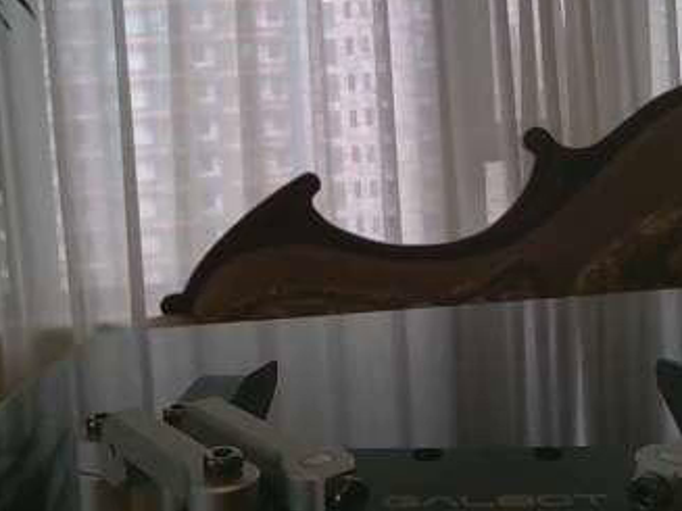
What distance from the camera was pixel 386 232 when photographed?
2.488 meters

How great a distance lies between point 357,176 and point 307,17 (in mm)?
493

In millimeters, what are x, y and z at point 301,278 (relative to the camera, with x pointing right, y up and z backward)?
(-85, -48, -1867)

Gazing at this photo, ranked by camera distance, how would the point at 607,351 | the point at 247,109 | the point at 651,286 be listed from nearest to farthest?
1. the point at 607,351
2. the point at 651,286
3. the point at 247,109

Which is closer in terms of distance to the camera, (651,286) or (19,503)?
(19,503)

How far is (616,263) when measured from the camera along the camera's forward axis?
66.07 inches

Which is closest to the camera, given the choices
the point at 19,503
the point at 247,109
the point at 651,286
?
the point at 19,503

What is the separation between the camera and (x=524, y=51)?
8.035 feet

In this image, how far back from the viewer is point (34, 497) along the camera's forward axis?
1.192 ft

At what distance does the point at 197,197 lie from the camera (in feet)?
8.095

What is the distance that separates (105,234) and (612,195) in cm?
145.0

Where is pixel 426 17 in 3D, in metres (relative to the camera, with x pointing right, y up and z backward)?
(0.257, 0.718, -2.419)

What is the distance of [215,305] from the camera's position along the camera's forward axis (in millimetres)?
1840

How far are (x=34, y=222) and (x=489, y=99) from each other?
1390 millimetres

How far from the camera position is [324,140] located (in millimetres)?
2456

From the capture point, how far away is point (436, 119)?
2456mm

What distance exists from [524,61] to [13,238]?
1604mm

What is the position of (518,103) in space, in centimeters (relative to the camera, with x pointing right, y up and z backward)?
(54.5, 46.9, -246.5)

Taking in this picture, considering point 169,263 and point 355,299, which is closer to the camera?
point 355,299

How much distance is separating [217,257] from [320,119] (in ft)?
2.389

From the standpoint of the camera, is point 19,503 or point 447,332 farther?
point 447,332

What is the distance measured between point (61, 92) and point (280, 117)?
2.064 ft

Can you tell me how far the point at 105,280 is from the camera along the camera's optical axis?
2.492m
